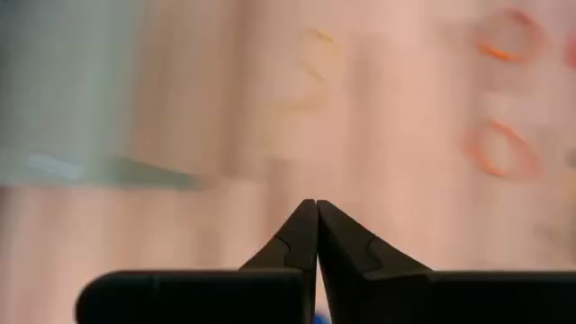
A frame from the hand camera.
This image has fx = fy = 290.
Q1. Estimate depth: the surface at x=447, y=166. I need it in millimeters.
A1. 294 millimeters

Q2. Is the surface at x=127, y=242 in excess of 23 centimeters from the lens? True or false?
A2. true

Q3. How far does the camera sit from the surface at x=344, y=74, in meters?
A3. 0.310 meters

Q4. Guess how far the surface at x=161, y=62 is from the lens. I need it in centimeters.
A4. 32.2 centimeters

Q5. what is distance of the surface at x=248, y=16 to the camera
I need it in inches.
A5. 12.7 inches

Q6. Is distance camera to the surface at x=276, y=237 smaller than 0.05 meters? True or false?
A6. false

